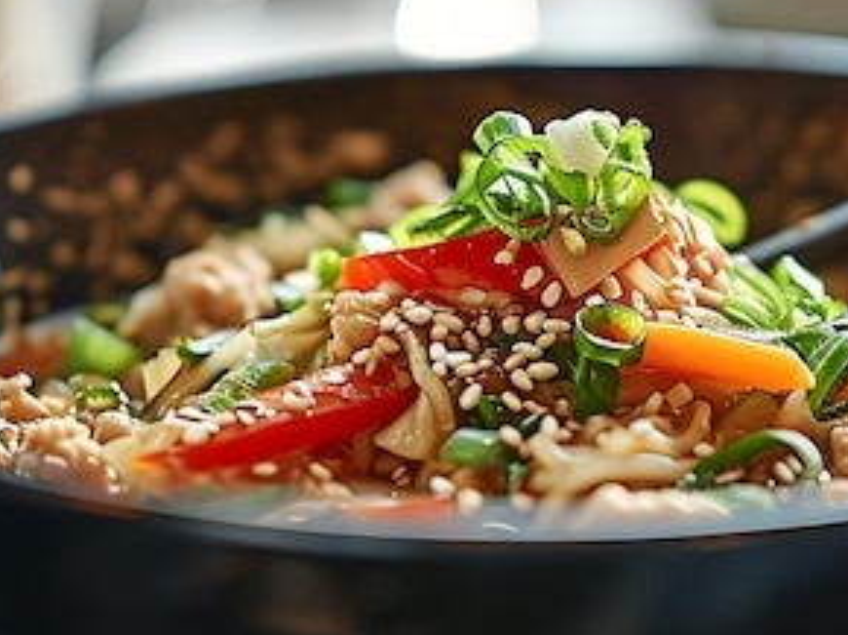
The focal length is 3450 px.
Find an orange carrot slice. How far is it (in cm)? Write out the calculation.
Position in the image: (723, 358)
Opposite edges: (647, 343), (811, 376)
Size in pixels = √((811 - 647)² + (376 - 343)²) = 167 px
Physical size ≈ 1.8 cm
Depth = focal length × physical size / size in pixels = 3450 × 1.8 / 167 = 37.2 cm
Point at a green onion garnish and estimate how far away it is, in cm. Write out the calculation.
Position in the image: (752, 452)
Opposite edges: (679, 481), (817, 446)
Size in pixels = √((817 - 679)² + (481 - 446)²) = 142 px
Physical size ≈ 1.5 cm
Depth = focal length × physical size / size in pixels = 3450 × 1.5 / 142 = 36.4 cm
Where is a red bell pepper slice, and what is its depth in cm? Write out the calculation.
Position in the image: (293, 419)
Opposite edges: (141, 460), (416, 387)
Size in pixels = √((416 - 141)² + (460 - 387)²) = 285 px
Physical size ≈ 3.2 cm
Depth = focal length × physical size / size in pixels = 3450 × 3.2 / 285 = 38.7 cm
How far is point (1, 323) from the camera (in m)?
0.452
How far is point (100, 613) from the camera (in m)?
0.324
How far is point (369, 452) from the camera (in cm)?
38.8
